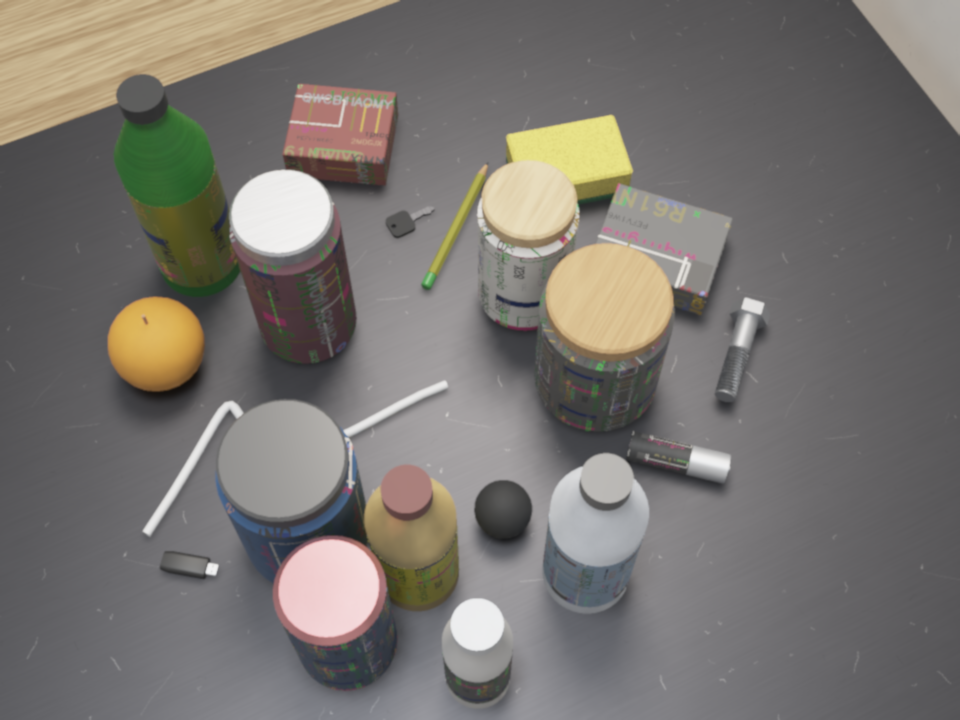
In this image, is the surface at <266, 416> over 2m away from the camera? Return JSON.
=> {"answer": false}
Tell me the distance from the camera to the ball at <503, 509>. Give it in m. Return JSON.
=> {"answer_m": 0.864}
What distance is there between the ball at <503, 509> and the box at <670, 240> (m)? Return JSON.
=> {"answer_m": 0.252}
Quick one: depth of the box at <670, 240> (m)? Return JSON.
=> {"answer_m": 0.971}
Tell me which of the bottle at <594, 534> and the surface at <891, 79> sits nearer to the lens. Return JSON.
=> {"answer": "bottle at <594, 534>"}
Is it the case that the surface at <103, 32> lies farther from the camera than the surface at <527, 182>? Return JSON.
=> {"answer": true}
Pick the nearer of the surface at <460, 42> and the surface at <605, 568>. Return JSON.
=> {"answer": "surface at <605, 568>"}
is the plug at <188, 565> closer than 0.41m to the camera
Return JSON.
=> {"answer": false}
